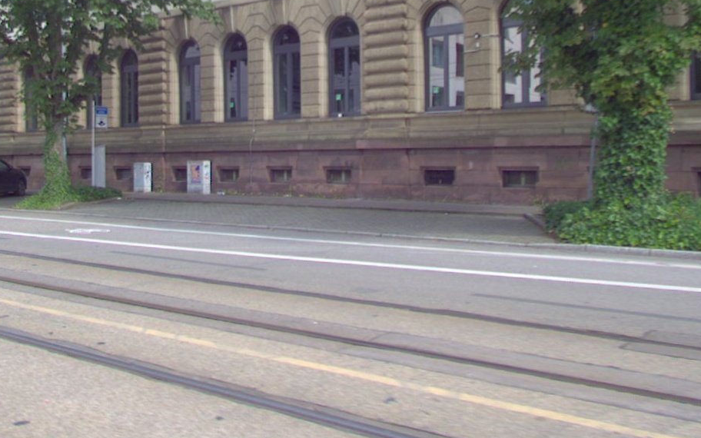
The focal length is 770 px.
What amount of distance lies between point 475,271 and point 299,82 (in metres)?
17.6

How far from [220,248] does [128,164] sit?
676 inches

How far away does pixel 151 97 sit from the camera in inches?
1074

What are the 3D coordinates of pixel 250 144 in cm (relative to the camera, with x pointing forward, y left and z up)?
(2467, 328, 234)

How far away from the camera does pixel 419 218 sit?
1755 centimetres

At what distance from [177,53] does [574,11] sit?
16.8 m

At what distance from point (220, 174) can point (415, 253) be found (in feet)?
49.2

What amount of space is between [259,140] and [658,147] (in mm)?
14242

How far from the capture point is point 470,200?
2054 centimetres

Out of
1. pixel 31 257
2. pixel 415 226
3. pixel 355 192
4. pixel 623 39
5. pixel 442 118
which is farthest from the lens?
pixel 355 192

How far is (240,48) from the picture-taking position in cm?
2605

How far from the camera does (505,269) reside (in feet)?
33.3

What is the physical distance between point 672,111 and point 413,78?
380 inches

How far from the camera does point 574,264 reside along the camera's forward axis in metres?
10.8

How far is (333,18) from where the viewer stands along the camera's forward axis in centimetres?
2295

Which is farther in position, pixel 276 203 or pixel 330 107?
pixel 330 107

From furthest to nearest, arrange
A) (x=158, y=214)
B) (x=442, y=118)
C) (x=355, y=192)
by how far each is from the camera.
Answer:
(x=355, y=192) > (x=442, y=118) > (x=158, y=214)

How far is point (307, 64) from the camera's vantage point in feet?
76.8

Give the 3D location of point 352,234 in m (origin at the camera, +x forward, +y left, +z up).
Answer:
(14.76, -0.02, -0.28)

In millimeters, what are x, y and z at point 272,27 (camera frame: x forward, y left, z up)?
(24169, 2515, 6008)

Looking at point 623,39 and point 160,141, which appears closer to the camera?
point 623,39

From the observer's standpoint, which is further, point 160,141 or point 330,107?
point 160,141

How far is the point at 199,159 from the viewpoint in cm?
2606
